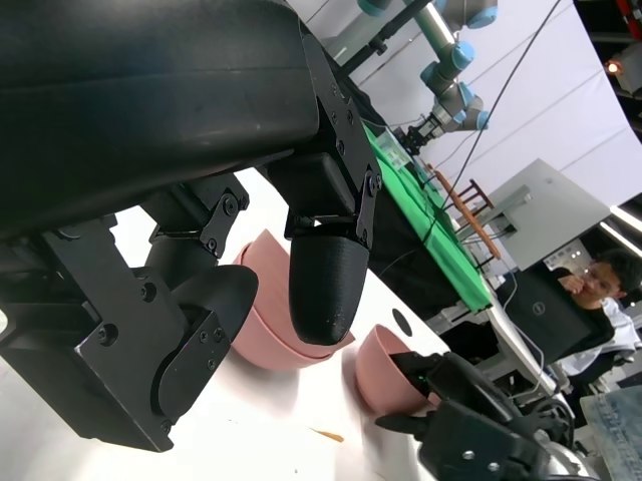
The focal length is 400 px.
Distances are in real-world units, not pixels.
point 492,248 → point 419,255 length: 0.33 meters
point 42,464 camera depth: 0.18 meters
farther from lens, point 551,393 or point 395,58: point 395,58
